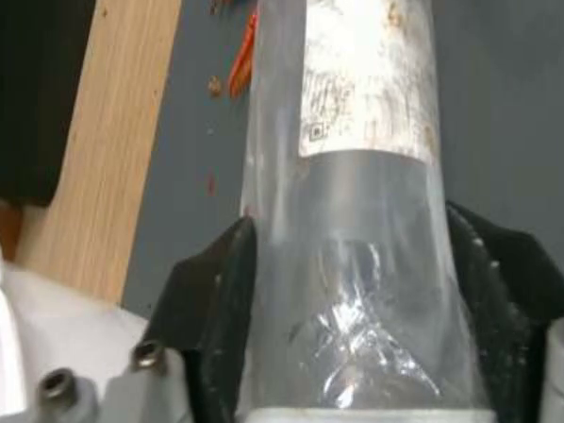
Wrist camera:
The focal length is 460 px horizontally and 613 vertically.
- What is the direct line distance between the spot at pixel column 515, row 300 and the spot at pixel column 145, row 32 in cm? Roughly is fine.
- 29 cm
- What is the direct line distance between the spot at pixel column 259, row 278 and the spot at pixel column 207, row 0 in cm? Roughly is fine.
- 20 cm
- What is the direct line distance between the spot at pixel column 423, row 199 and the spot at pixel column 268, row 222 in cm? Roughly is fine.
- 4 cm
